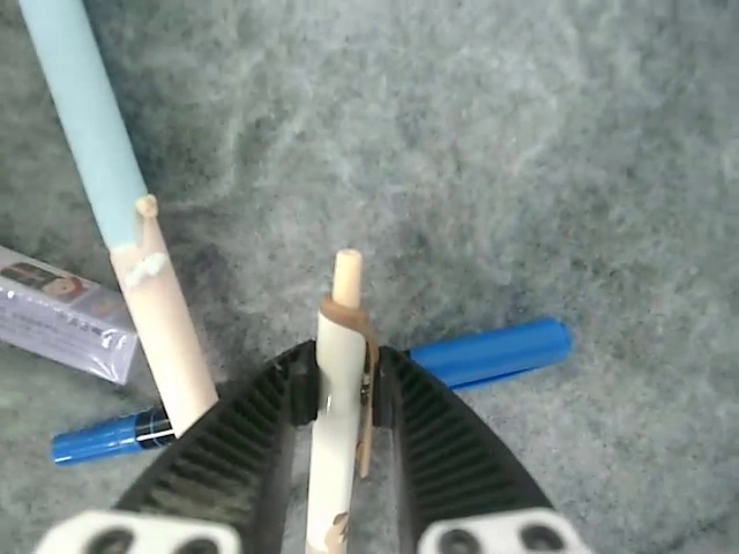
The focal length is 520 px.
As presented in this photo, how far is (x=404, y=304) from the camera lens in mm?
142

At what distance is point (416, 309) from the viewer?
5.59 inches

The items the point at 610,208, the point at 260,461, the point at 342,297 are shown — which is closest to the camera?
the point at 260,461

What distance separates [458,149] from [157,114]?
7.5 centimetres

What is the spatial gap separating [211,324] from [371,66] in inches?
3.11

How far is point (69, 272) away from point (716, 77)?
0.566 feet

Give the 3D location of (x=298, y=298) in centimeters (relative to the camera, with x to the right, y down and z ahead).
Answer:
(-2.2, 0.6, 14.1)

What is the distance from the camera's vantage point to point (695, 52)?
12.8 cm

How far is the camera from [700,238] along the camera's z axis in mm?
139

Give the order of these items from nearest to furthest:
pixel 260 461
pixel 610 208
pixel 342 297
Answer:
1. pixel 260 461
2. pixel 342 297
3. pixel 610 208

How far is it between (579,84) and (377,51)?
5.1 centimetres

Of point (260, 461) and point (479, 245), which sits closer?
point (260, 461)

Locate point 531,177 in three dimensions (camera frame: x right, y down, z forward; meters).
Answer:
(0.039, -0.026, 0.134)

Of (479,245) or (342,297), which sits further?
(479,245)

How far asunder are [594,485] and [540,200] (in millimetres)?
87

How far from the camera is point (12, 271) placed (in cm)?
12.7

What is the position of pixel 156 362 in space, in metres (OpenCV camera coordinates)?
(-0.052, 0.020, 0.120)

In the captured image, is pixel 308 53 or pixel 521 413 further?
pixel 521 413

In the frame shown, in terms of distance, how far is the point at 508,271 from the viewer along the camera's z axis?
0.459 feet

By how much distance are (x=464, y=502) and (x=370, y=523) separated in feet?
0.28

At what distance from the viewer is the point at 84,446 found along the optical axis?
0.14 meters

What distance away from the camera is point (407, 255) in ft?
0.45

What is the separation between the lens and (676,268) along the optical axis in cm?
14.0
